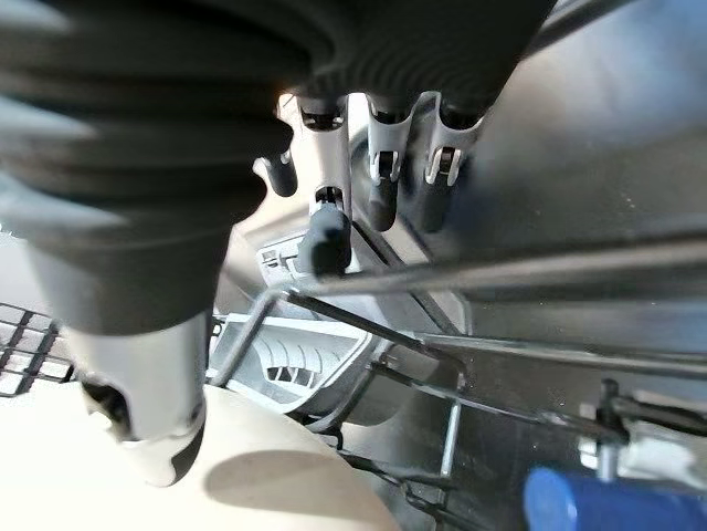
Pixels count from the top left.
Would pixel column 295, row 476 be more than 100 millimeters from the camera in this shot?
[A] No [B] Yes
[B] Yes
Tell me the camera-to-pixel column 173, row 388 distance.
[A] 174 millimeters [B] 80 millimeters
[B] 80 millimeters
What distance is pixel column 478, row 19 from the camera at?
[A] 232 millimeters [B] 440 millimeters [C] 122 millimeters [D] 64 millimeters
[D] 64 millimeters
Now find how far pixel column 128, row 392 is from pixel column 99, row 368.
8 millimeters.
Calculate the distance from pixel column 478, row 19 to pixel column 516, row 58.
19 millimeters.
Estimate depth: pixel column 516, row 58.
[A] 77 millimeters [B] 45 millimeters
[A] 77 millimeters
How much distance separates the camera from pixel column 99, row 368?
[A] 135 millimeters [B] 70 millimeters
[B] 70 millimeters
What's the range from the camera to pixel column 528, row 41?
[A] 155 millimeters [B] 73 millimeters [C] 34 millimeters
[B] 73 millimeters
